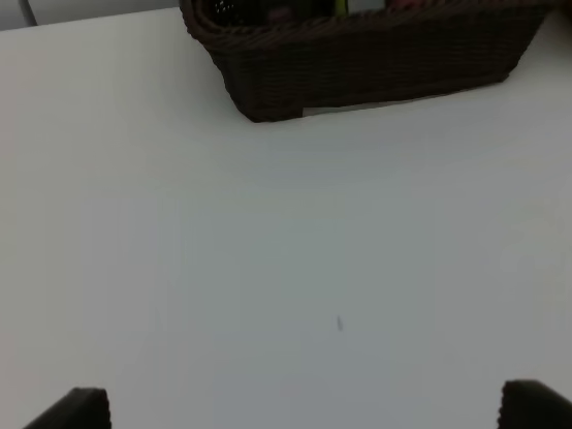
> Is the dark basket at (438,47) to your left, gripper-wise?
No
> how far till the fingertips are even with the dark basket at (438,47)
Approx. 15.5 in
